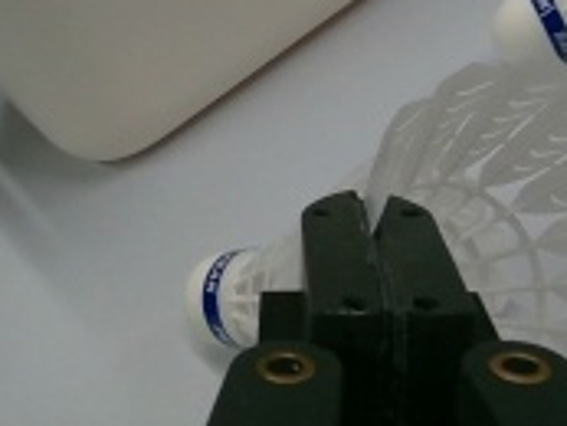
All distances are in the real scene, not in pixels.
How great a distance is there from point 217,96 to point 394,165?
143 mm

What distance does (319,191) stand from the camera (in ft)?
0.758

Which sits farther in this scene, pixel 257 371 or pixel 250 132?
pixel 250 132

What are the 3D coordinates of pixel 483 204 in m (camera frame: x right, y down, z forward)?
(0.045, -0.002, 0.161)

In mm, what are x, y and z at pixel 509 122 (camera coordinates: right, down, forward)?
(52, -21, 161)

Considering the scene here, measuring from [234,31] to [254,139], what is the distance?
0.044m

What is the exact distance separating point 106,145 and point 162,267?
6.7 centimetres

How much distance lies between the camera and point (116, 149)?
27.7cm

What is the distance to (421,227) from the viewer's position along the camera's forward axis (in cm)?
10.6

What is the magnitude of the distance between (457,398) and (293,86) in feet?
0.709

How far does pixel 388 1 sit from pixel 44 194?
0.545 ft

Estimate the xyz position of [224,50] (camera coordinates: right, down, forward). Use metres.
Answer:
(-0.023, -0.063, 0.277)

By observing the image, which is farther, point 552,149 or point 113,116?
point 113,116

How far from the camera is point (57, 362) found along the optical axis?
0.218 meters

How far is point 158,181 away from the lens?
10.61 inches

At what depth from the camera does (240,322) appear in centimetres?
17.3

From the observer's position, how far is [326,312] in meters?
0.080

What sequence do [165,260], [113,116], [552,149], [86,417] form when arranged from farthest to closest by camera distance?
1. [113,116]
2. [165,260]
3. [86,417]
4. [552,149]

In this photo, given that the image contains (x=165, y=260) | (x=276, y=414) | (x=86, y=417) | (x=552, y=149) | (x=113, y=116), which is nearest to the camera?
(x=276, y=414)

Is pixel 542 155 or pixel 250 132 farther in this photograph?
pixel 250 132

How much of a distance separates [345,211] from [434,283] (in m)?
0.038

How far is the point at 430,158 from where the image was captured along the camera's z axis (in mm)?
162

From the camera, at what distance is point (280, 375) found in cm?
7.3
